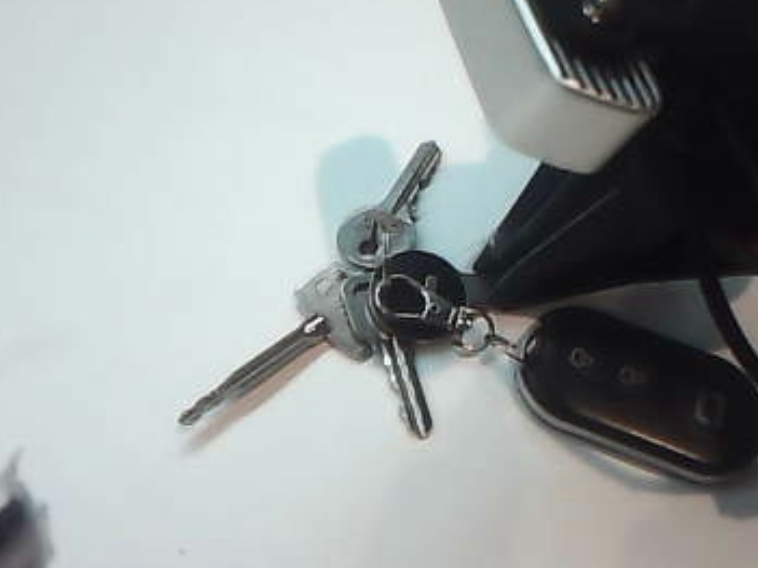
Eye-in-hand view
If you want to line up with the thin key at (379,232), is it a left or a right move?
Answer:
left
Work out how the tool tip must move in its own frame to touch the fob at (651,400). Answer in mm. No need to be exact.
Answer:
47 mm right, then 108 mm down, then 132 mm forward
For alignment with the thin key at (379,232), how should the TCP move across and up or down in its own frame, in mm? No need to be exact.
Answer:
30 mm left, then 85 mm down
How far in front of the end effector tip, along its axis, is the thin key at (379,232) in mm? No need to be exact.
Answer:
around 176 mm
